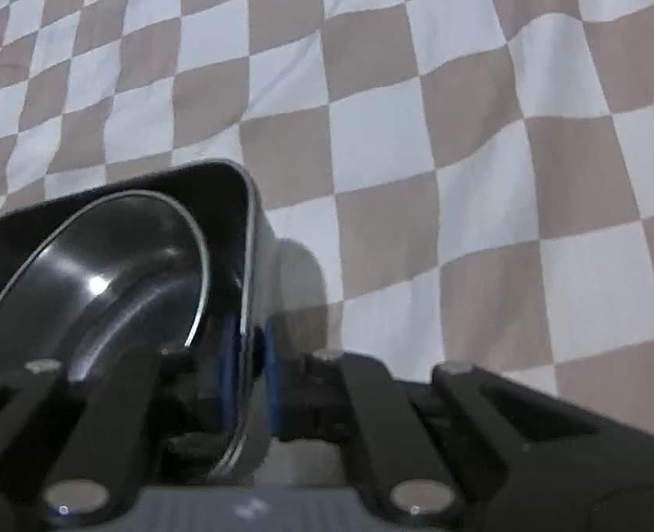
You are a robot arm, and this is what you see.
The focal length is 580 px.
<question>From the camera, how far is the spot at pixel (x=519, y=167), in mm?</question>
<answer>177</answer>
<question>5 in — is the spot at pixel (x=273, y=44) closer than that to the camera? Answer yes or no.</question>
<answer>no</answer>
